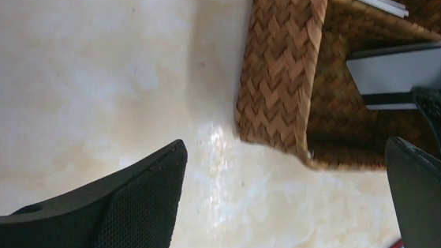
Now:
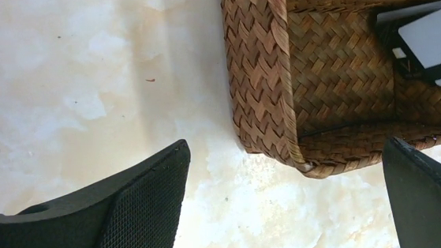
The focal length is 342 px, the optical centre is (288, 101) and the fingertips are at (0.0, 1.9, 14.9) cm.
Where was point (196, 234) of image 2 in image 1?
[211, 212]
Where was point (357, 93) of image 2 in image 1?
[346, 114]
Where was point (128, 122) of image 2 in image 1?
[175, 98]
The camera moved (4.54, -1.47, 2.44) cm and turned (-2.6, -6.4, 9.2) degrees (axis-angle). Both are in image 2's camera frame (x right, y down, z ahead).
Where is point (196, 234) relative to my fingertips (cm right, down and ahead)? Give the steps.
Match in image 1: (211, 212)
Lens distortion: small
Corrected for the turn = (211, 212) rotated by (2.6, 6.4, -9.2) degrees = (268, 201)
Disparity in x = 268 - 196 = 72 px
Pixels from centre = 268 - 288 = -20 px
Depth = (focal length × move right - pixels from centre × move ahead) / disparity = (342 × 4.54 - (-20) × 2.44) / 72 = (1552.68 - (-48.8)) / 72 = 1601.48 / 72 = 22.2 cm
Right of the camera = (x - centre x) × depth / focal length = (196 - 288) × 22.2 / 342 = -6.0 cm
Down from the camera = (y - centre y) × depth / focal length = (234 - 101) × 22.2 / 342 = 8.6 cm
From the fingertips = (right, down, depth) - fingertips = (-6.0, 8.6, 22.2) - (0.0, 1.9, 14.9) = (-6.0, 6.7, 7.3) cm
If I closed now, would that point be between the fingertips? no
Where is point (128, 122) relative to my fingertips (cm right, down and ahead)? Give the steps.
Match in image 1: (175, 98)
Lens distortion: small
Corrected for the turn = (175, 98) rotated by (2.6, 6.4, -9.2) degrees = (216, 97)
Disparity in x = 216 - 128 = 88 px
Pixels from centre = 216 - 288 = -72 px
Depth = (focal length × move right - pixels from centre × move ahead) / disparity = (342 × 4.54 - (-72) × 2.44) / 88 = (1552.68 - (-175.68)) / 88 = 1728.36 / 88 = 19.6 cm
Right of the camera = (x - centre x) × depth / focal length = (128 - 288) × 19.6 / 342 = -9.2 cm
Down from the camera = (y - centre y) × depth / focal length = (122 - 101) × 19.6 / 342 = 1.2 cm
From the fingertips = (right, down, depth) - fingertips = (-9.2, 1.2, 19.6) - (0.0, 1.9, 14.9) = (-9.2, -0.7, 4.7) cm
If I closed now, would that point be between the fingertips? no
